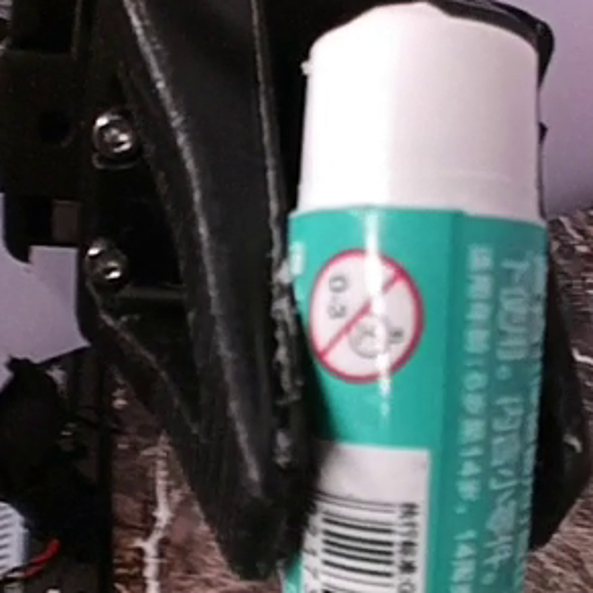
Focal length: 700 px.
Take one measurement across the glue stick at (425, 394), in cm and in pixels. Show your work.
True span ≈ 1.8 cm
Opposite edges: (316, 393), (537, 397)
Span in pixels = √((537 − 316)² + (397 − 393)²) = 221 px
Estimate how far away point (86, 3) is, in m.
0.092
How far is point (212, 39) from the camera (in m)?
0.076
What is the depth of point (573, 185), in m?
0.722
